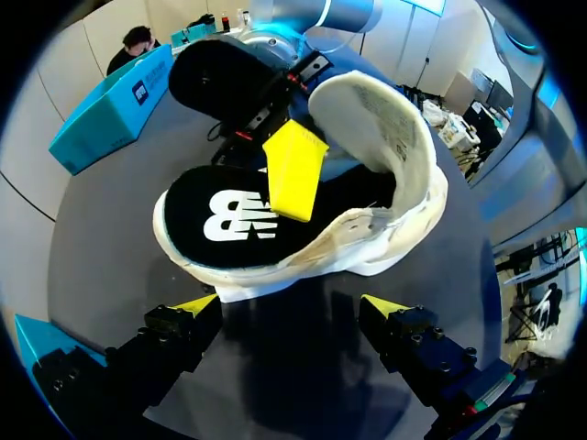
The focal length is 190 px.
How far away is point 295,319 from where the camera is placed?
0.576 feet

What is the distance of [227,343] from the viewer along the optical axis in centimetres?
16.3

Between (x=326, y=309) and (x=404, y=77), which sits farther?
(x=404, y=77)

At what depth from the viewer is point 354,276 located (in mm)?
193

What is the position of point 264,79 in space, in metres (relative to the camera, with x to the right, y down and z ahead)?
(-0.020, -0.106, 0.112)

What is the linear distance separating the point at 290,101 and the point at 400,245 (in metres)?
0.15

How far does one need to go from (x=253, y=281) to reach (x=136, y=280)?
19.2 centimetres

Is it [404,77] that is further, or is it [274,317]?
[404,77]

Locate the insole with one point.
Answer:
[225,215]

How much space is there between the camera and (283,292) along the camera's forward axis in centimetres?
18.6

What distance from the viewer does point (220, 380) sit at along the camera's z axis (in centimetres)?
14.5

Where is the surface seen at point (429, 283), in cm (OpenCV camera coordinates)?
(17.0, 7.3, 18.7)

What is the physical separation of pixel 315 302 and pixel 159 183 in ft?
0.88

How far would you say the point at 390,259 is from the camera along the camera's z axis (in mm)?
170

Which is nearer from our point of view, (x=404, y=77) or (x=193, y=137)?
(x=193, y=137)

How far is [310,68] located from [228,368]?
26.8 centimetres

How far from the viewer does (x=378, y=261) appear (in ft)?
0.55

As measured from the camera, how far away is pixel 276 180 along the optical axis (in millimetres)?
85
